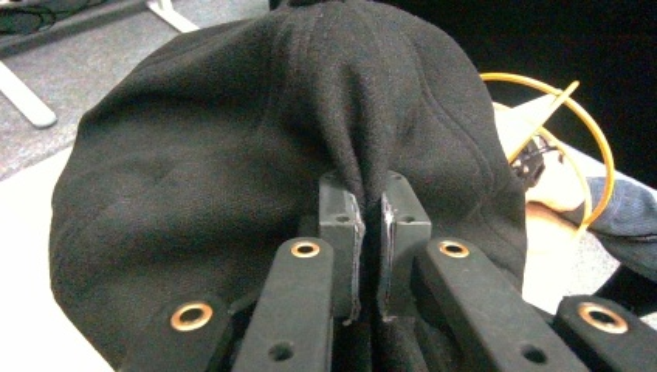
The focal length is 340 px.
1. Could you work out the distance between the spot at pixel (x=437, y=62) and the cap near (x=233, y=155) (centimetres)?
The Euclidean distance from the spot at pixel (x=437, y=62) to the cap near (x=233, y=155) measures 9.4 centimetres.
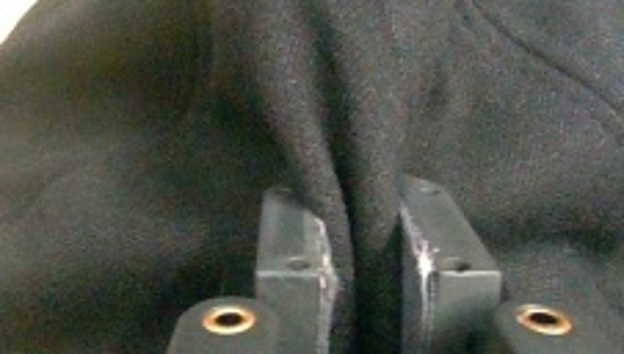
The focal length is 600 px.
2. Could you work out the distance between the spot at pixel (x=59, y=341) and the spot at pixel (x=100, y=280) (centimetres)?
The Euclidean distance from the spot at pixel (x=59, y=341) to the spot at pixel (x=100, y=280) measures 1.4 centimetres.
